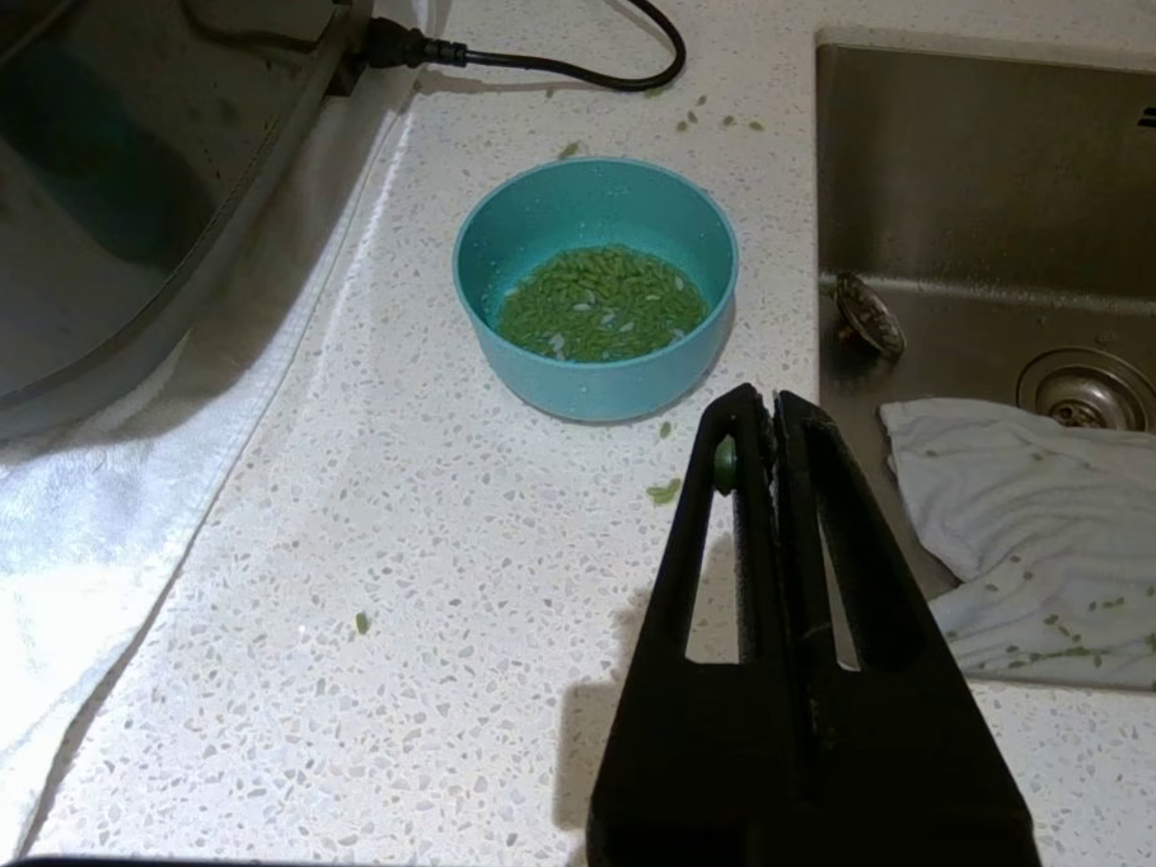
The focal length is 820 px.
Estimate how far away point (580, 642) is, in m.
0.28
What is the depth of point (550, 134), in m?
0.40
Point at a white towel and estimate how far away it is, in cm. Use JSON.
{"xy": [1143, 553], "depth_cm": 49.4}
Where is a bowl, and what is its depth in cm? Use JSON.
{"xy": [595, 287], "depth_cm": 34.2}
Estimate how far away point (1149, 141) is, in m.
0.51
